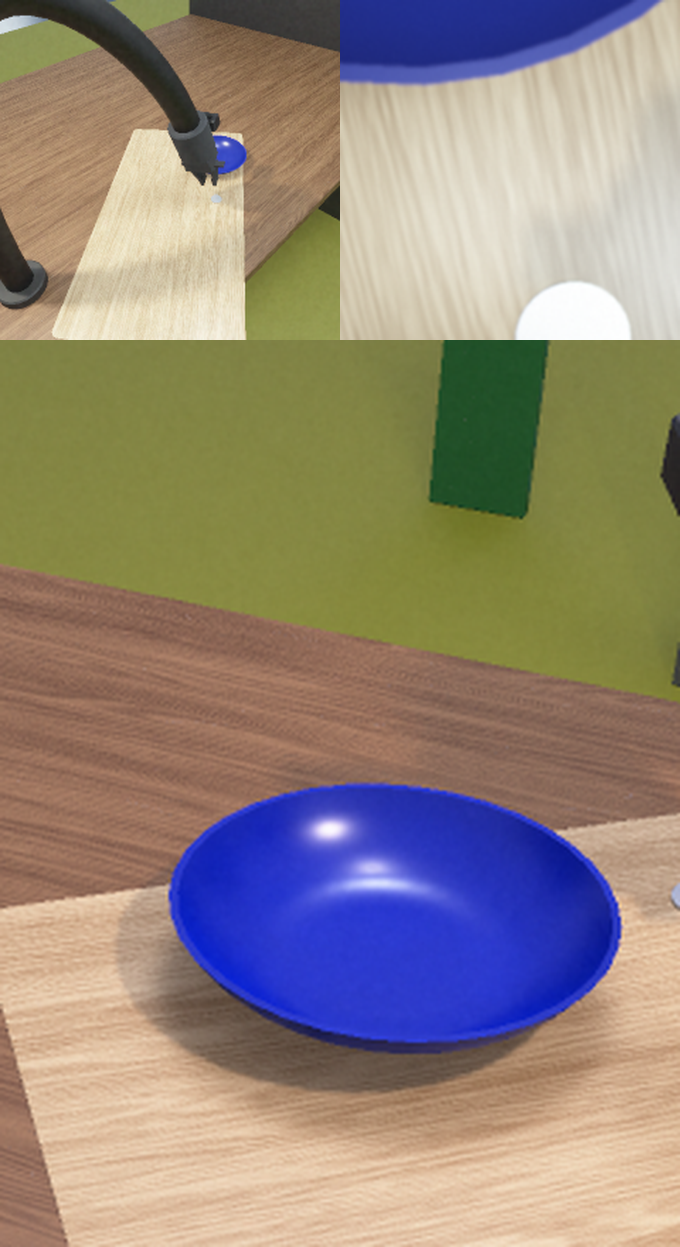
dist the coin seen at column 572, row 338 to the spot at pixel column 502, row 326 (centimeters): 1.5
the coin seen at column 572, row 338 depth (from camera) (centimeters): 16.8
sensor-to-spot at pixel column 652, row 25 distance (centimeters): 17.4
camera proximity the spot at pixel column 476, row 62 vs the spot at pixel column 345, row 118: spot at pixel column 476, row 62
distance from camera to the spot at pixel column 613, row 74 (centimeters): 17.3
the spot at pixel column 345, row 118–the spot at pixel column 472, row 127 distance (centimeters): 2.5
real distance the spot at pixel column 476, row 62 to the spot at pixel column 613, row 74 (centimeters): 4.3
